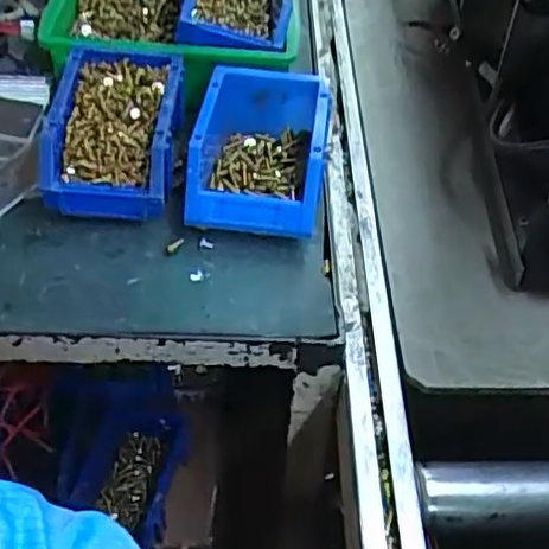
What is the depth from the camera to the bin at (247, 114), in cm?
62.5
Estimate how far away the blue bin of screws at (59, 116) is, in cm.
63.9
